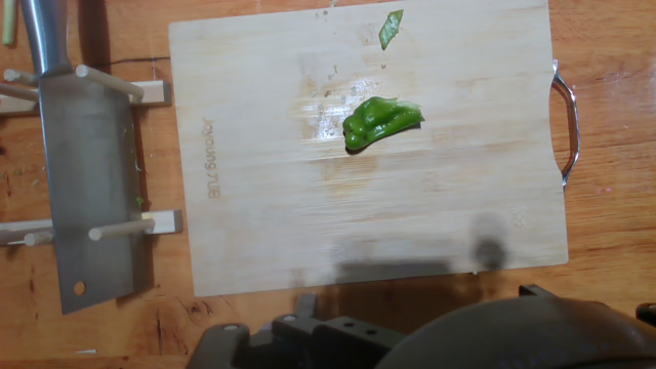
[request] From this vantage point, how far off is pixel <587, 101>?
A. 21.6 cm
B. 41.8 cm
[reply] B
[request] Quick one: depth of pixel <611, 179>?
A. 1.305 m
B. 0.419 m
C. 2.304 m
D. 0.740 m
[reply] B
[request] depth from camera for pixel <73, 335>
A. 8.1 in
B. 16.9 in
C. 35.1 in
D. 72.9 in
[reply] B
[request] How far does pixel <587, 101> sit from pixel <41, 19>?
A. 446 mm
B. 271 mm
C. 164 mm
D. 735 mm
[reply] A
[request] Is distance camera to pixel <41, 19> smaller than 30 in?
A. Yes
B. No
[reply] A
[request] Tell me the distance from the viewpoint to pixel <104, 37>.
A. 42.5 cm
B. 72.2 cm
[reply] A
